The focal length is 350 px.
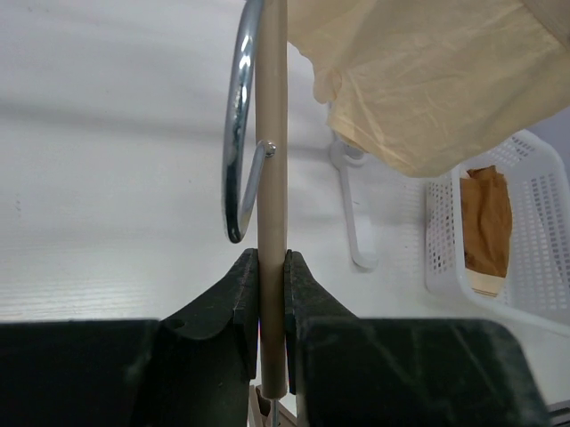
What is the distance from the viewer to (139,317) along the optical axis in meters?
0.370

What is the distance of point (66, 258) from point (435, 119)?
1.328 feet

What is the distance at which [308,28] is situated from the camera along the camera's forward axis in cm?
40.0

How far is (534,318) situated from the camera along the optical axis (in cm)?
46.2

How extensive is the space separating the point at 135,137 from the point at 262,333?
0.386 meters

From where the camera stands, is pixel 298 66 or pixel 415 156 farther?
pixel 298 66

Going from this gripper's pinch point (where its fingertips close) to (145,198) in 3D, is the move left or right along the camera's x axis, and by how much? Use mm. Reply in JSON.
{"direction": "left", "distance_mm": 164}

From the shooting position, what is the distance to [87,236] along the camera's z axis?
37.7 cm

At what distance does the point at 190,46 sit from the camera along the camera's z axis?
20.37 inches

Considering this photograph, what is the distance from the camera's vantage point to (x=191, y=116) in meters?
0.478

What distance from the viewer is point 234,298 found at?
9.3 cm

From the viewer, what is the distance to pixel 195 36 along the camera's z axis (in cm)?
52.7

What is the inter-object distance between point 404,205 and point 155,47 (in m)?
0.453

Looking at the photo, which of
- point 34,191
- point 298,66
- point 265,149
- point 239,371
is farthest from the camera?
point 298,66

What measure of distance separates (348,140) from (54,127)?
347mm

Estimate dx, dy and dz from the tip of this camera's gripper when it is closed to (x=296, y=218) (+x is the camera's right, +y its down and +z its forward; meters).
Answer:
(0.018, -0.016, 0.340)

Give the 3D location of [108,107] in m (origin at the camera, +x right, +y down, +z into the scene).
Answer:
(-0.226, -0.140, 0.435)

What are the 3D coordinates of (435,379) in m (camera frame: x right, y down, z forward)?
(0.013, 0.014, 0.031)

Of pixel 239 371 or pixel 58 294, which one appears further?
pixel 58 294

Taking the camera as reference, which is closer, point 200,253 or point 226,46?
point 200,253

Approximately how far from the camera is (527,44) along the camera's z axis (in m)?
0.270

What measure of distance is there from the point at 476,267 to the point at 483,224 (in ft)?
0.251

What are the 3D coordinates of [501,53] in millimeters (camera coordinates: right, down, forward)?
(176, -135, 283)

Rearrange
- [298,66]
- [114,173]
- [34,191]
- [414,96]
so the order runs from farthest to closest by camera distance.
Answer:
[298,66] → [114,173] → [34,191] → [414,96]

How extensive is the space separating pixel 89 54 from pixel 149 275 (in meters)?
0.302

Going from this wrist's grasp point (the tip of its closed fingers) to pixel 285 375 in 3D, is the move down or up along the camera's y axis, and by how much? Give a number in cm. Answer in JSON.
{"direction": "down", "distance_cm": 4.2}

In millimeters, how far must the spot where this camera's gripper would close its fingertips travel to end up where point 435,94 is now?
269
